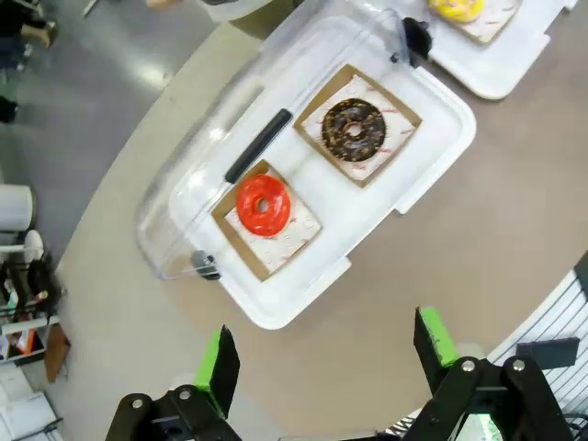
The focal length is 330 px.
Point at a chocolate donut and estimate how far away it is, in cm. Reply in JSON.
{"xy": [354, 126], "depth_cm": 44.9}
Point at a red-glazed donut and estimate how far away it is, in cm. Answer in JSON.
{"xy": [262, 197], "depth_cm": 49.2}
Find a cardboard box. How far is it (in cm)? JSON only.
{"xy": [350, 73], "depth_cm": 46.4}
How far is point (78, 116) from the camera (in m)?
2.009
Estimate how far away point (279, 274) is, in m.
0.518
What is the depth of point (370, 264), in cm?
47.5
